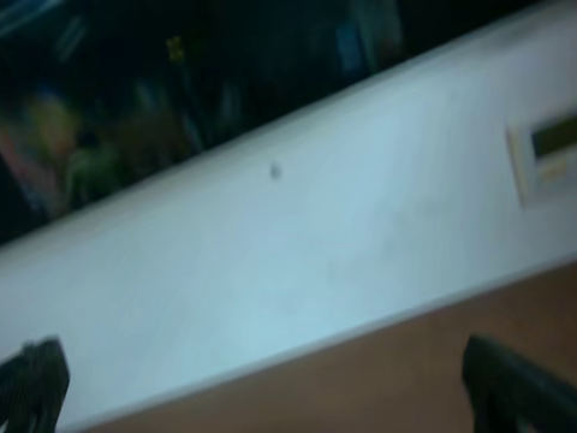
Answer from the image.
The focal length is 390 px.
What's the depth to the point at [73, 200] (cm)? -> Approximately 61.5 centimeters.
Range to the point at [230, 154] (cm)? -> Approximately 60.0 centimeters.
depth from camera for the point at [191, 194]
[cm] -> Approximately 61.8 centimeters.
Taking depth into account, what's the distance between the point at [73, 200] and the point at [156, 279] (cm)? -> Approximately 19.2 centimeters.
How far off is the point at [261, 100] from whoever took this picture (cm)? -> Approximately 58.0 centimeters.
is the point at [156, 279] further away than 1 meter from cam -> Nope.
